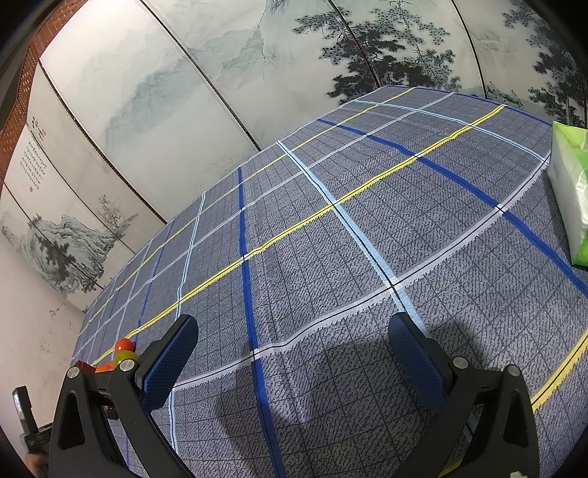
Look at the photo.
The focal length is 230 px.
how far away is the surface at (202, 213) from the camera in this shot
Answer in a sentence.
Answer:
The camera is 0.412 m from the surface at (202, 213).
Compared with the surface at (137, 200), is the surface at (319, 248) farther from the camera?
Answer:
no
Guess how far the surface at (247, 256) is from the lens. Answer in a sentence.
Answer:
That's 0.229 m.
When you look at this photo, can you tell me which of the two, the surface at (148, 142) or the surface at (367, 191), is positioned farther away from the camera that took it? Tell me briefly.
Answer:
The surface at (148, 142), by depth.
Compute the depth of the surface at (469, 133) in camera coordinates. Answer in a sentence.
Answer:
Its depth is about 0.170 m.
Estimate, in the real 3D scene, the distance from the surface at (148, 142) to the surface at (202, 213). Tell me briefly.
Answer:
~0.539 m
